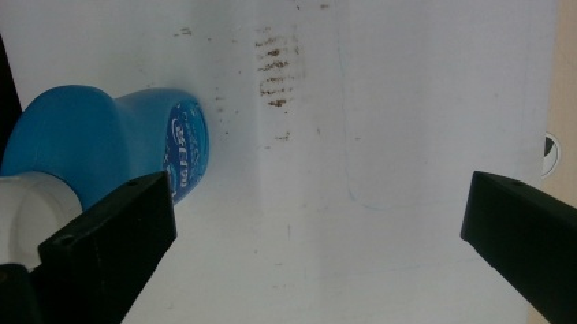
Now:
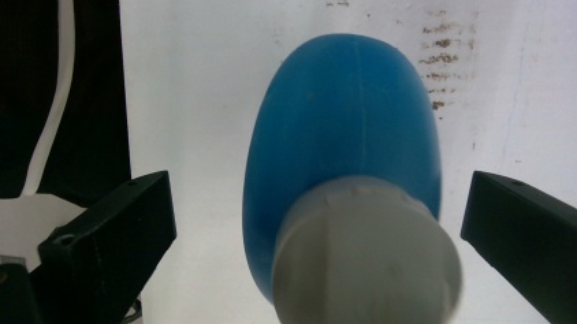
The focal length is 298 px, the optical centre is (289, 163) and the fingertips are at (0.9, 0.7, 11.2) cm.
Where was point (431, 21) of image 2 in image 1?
[260, 37]
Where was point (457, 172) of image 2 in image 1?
[309, 155]
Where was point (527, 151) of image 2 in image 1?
[363, 129]
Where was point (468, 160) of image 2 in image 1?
[316, 143]
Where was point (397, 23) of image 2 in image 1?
[233, 43]
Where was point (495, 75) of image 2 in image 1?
[322, 72]
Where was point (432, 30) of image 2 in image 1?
[263, 44]
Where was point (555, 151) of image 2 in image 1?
[386, 126]
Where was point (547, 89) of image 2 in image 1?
[366, 78]
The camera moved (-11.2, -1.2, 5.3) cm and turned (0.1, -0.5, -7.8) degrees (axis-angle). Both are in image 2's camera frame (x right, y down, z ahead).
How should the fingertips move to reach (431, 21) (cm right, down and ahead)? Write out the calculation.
Same point in image 1: (260, 37)
Lens distortion: small
Without the rotation = (260, 37) rotated by (-0.1, 0.5, 7.8) degrees = (280, 35)
Shift in x = 280 - 431 = -151 px
Pixels from centre = 280 - 289 = -9 px
Depth = (focal length · move right - pixels from centre · move ahead) / shift = (298 · (-11.2) - (-9) · 5.3) / (-151) = (-3337.6 - (-47.7)) / (-151) = -3289.9 / (-151) = 21.8 cm
Right of the camera ≈ 10.5 cm
Down from the camera ≈ -10.5 cm
From the fingertips = (right, down, depth) - fingertips = (10.5, -10.5, 21.8) - (0.9, 0.7, 11.2) = (9.6, -11.2, 10.6) cm
Between the fingers? no
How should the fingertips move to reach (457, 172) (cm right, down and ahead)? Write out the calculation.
Same point in image 1: (309, 155)
Lens distortion: small
Without the rotation = (309, 155) rotated by (-0.1, 0.5, 7.8) degrees = (312, 158)
Shift in x = 312 - 457 = -145 px
Pixels from centre = 312 - 289 = 23 px
Depth = (focal length · move right - pixels from centre · move ahead) / shift = (298 · (-11.2) - 23 · 5.3) / (-145) = (-3337.6 - 121.9) / (-145) = -3459.5 / (-145) = 23.9 cm
Right of the camera = (x - centre x) · depth / focal length = (457 - 289) · 23.9 / 298 = 13.5 cm
Down from the camera = (y - centre y) · depth / focal length = (172 - 163) · 23.9 / 298 = 0.7 cm
From the fingertips = (right, down, depth) - fingertips = (13.5, 0.7, 23.9) - (0.9, 0.7, 11.2) = (12.6, 0.0, 12.7) cm
Between the fingers? no
